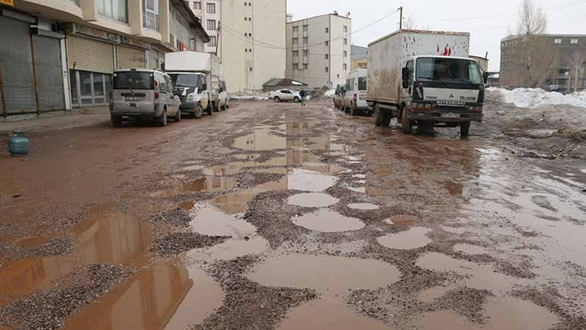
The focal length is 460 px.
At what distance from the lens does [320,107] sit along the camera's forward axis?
39.2 m

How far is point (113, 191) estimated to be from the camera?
678cm

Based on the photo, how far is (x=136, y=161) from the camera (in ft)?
31.4

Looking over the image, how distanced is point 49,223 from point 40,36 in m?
17.3

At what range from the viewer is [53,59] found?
20547mm

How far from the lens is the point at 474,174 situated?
27.7ft

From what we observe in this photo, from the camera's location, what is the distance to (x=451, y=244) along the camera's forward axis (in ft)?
15.2

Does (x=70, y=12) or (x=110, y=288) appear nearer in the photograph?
(x=110, y=288)

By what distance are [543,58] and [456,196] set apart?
55726 mm

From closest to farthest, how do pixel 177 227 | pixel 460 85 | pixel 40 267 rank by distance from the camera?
1. pixel 40 267
2. pixel 177 227
3. pixel 460 85

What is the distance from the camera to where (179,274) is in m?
3.83

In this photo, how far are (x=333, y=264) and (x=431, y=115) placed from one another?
10953 millimetres

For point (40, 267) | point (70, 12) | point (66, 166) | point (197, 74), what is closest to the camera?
point (40, 267)

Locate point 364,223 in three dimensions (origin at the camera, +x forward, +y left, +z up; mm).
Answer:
(5336, -825, -676)

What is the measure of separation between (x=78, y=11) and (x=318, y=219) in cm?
1849

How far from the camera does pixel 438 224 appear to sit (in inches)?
209

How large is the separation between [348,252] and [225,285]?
1327 mm

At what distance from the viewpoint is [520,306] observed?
11.0 ft

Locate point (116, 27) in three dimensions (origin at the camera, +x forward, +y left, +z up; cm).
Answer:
(2486, 955, 743)

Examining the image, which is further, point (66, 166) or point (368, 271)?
point (66, 166)

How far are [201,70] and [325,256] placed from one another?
22.0 m

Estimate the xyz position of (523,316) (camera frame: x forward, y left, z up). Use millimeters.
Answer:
(3219, -1611, -1058)

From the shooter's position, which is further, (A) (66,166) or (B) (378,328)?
(A) (66,166)
